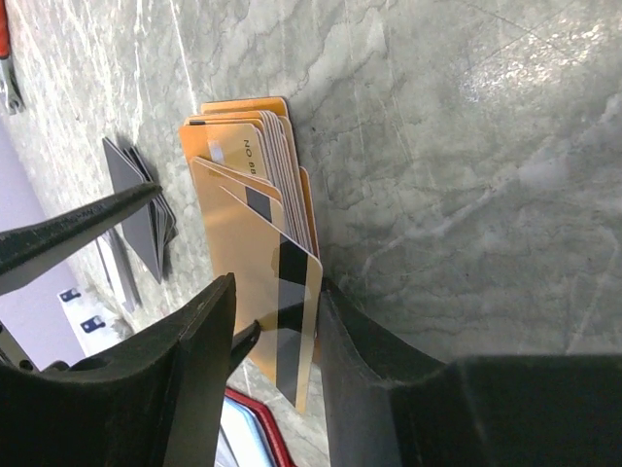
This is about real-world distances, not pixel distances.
Query: How much is the distance from pixel (257, 435) to pixel (561, 215)?
Result: about 22.9 cm
Query: Which one is closer up, pixel (114, 175) or pixel (507, 137)?
Result: pixel (507, 137)
Query: what is distance of pixel (257, 435) to the camera
Result: about 25.6 cm
